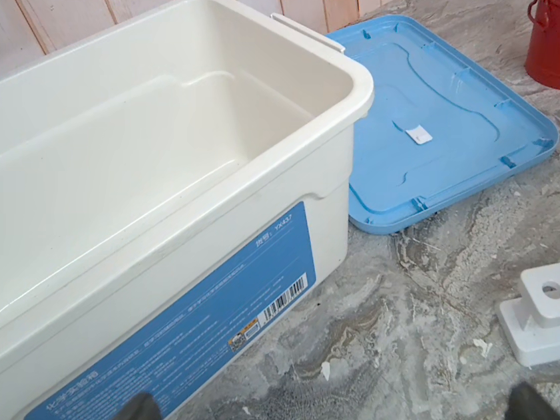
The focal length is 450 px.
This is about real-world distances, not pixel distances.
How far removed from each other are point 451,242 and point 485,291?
0.166ft

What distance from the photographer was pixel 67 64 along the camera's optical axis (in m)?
0.37

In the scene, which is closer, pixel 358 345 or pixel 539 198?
pixel 358 345

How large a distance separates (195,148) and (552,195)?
0.36 meters

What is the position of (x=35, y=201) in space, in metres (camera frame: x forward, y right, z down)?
(0.407, -0.203, -0.010)

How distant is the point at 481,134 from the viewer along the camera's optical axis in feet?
1.51

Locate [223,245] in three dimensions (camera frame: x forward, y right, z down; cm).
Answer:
(26.8, -3.1, 1.8)

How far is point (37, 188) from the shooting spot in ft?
1.32

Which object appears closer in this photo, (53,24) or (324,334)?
(324,334)

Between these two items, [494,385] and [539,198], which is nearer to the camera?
[494,385]

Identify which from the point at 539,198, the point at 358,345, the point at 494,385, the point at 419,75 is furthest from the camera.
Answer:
the point at 419,75

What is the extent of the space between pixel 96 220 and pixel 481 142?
0.39 metres

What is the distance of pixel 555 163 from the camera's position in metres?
0.42

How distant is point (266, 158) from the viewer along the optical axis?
24.8cm

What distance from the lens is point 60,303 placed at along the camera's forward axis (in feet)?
0.70

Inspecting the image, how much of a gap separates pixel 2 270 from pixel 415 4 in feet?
2.08

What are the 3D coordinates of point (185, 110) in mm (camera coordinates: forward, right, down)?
(446, -90, -94)

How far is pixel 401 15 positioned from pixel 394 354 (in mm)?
477

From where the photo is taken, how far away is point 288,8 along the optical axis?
1.989 ft

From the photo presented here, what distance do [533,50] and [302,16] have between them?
1.032ft

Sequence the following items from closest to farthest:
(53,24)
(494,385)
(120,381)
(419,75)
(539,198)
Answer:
(120,381) → (494,385) → (539,198) → (53,24) → (419,75)

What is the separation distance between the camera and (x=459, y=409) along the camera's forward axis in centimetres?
31.1

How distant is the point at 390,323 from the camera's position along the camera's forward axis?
35.9 cm
